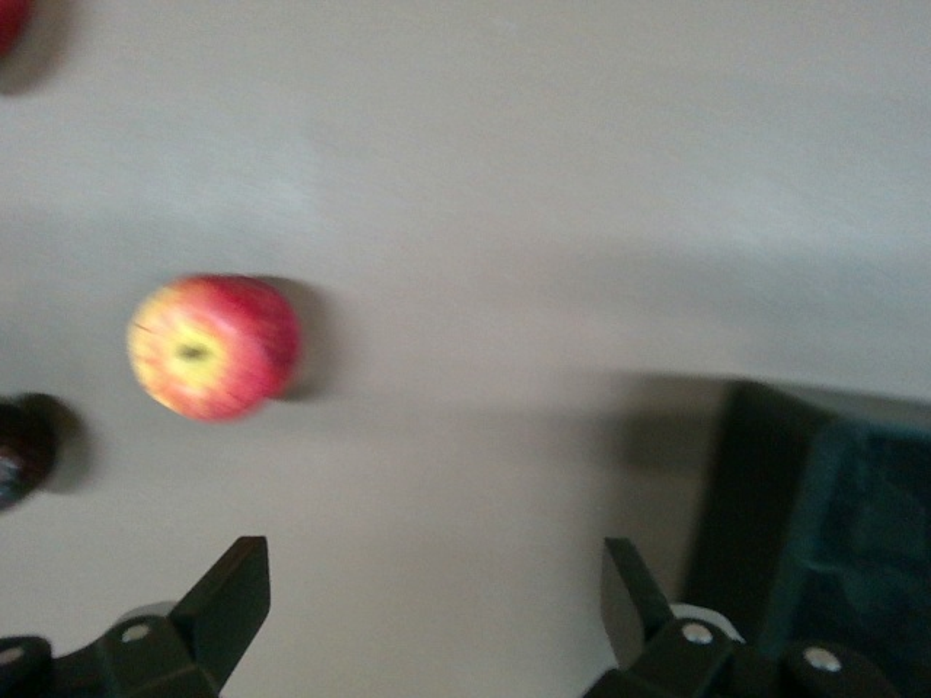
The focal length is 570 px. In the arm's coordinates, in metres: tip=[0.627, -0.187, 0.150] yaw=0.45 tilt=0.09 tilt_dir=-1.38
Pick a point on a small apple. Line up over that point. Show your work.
Small apple: at (214, 346)
Going straight down, the gripper lands at: (457, 419)
Gap right in the picture ≈ -0.102 m
Gap up in the picture ≈ 0.053 m
Picture right, in the arm's axes = (cos(yaw), sin(yaw)) = (cos(0.45), sin(0.45)) = (0.900, 0.435)
Picture up, in the arm's axes = (-sin(yaw), cos(yaw)) = (-0.435, 0.900)
Move = gap right * picture right + gap up * picture up = -0.102 * (0.900, 0.435) + 0.053 * (-0.435, 0.900) = (-0.115, 0.003) m
Goal = tip + move = (0.627, -0.187) + (-0.115, 0.003) = (0.512, -0.184) m
Distance to move = sqrt((-0.115)^2 + 0.003^2) = 0.115 m
Lined up to begin with (within 0.02 m)? 0.115 >= 0.02, so no
